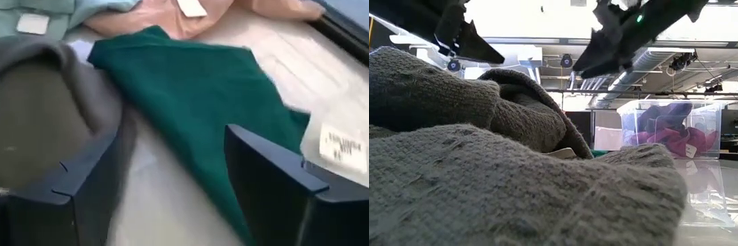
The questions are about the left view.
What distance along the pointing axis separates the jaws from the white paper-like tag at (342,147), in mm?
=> Approx. 154 mm.
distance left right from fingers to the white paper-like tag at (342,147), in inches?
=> 7.3 in right.
